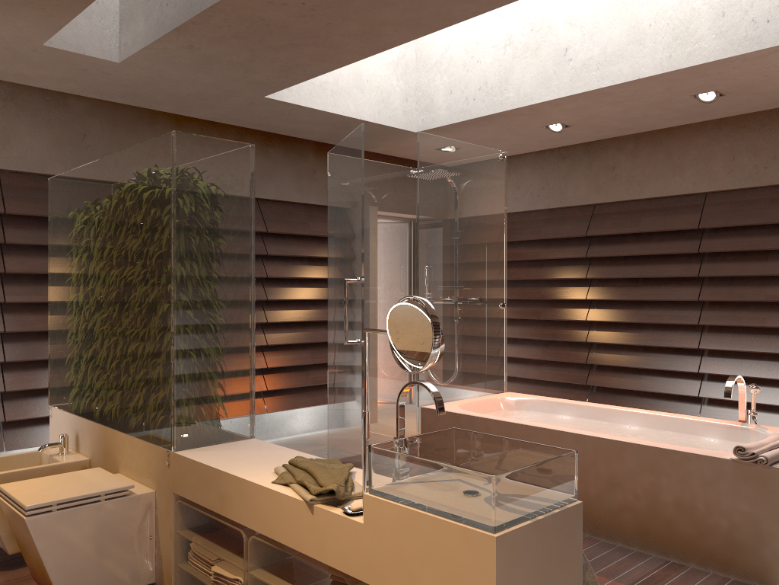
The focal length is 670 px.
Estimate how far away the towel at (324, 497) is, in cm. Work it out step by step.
Edges: (274, 471), (362, 491)
Physical span: about 28.3 cm
Apparent span = sqrt((362 - 274)^2 + (491 - 471)^2) = 90 px
Distance = focal length * physical span / apparent span = 670 * 28.3 / 90 = 210.7 cm
